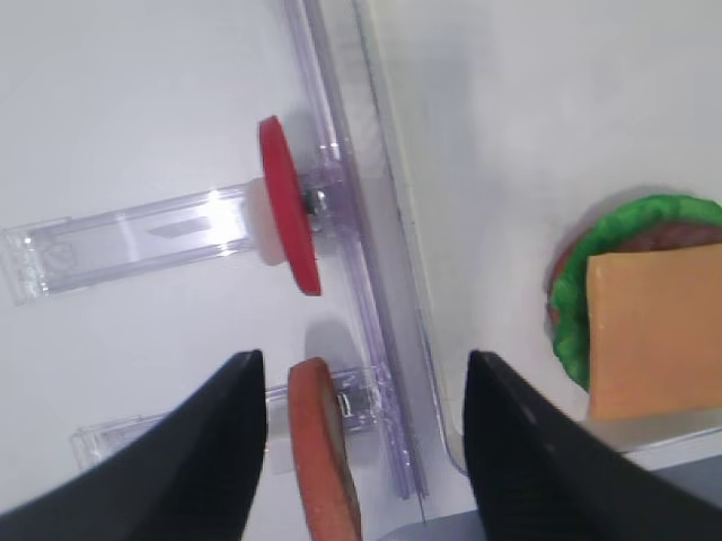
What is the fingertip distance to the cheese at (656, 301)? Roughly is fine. Something like 0.19 m.
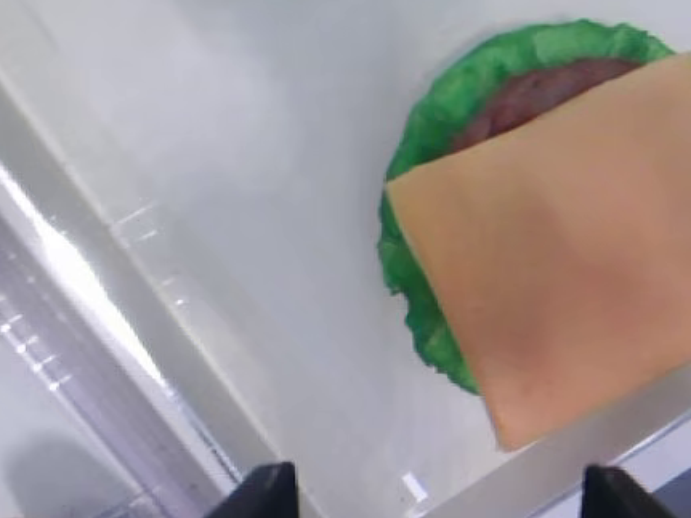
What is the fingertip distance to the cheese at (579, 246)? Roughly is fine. Something like 0.11 m.
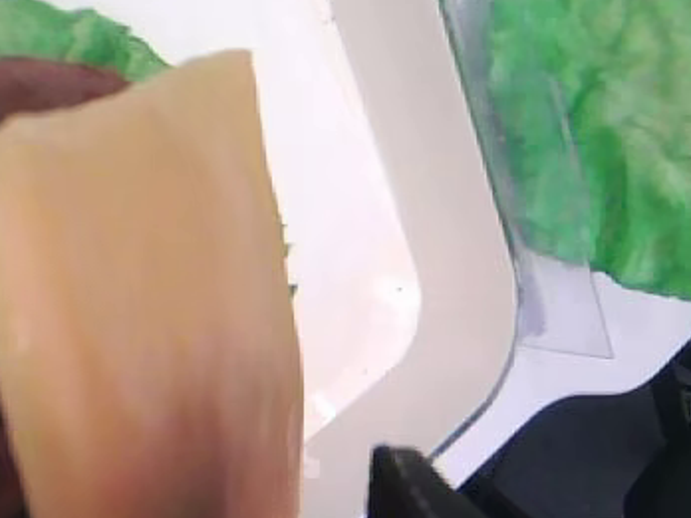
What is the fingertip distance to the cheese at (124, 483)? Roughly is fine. Something like 0.04 m.
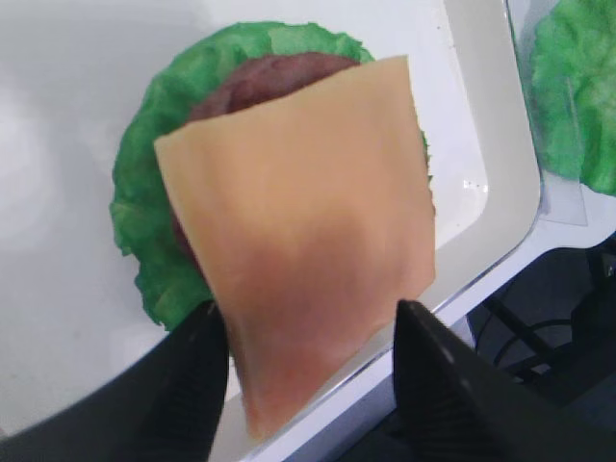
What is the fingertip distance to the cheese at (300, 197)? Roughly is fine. Something like 0.03 m.
